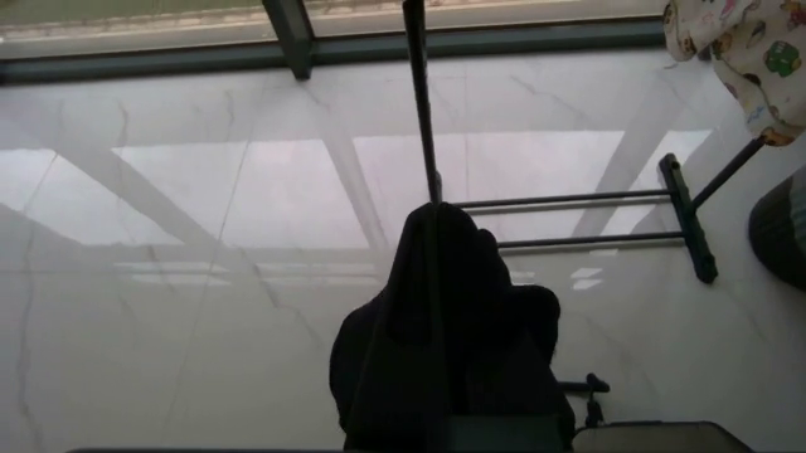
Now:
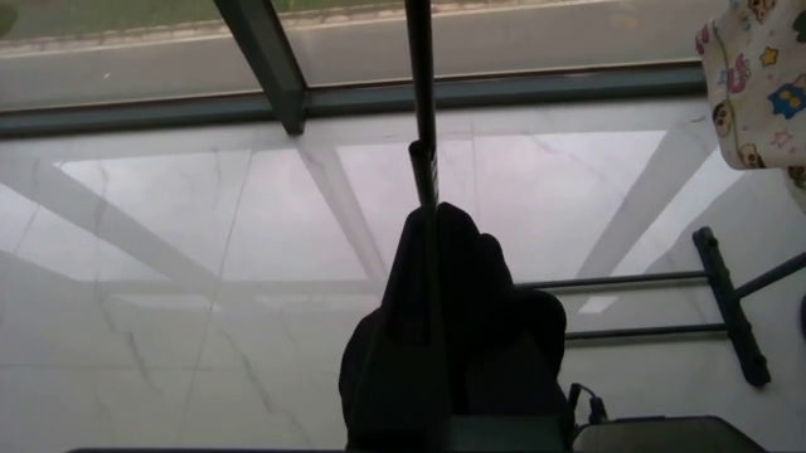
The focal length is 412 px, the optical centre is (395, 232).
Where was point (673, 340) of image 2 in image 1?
[638, 247]
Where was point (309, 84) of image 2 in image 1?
[316, 35]
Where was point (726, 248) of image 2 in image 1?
[688, 173]
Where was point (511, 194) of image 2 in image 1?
[498, 130]
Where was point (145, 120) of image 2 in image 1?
[163, 66]
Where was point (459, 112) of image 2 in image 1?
[453, 60]
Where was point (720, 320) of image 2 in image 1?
[678, 228]
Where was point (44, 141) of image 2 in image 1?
[68, 87]
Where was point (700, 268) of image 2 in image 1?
[664, 187]
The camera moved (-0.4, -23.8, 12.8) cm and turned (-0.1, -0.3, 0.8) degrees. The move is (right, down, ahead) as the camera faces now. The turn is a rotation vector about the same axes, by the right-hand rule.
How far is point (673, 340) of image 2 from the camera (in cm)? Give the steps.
In image 1: (638, 247)
Lens distortion: small
Corrected for the turn = (638, 247) rotated by (0.1, 0.3, -0.8) degrees = (641, 243)
Parallax in y = 243 - 340 = -97 px
Pixels from centre = 243 - 232 = 11 px
Depth = (focal length * move down - pixels from centre * move ahead) / parallax = (412 * (-23.8) - 11 * 12.8) / (-97) = (-9805.6 - 140.8) / (-97) = -9946.4 / (-97) = 102.5 cm
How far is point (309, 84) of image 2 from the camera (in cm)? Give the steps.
In image 1: (316, 35)
Lens distortion: small
Corrected for the turn = (316, 35) rotated by (0.1, 0.3, -0.8) degrees = (315, 35)
Parallax in y = 35 - 84 = -49 px
Pixels from centre = 35 - 232 = -197 px
Depth = (focal length * move down - pixels from centre * move ahead) / parallax = (412 * (-23.8) - (-197) * 12.8) / (-49) = (-9805.6 - (-2521.6)) / (-49) = -7284 / (-49) = 148.7 cm
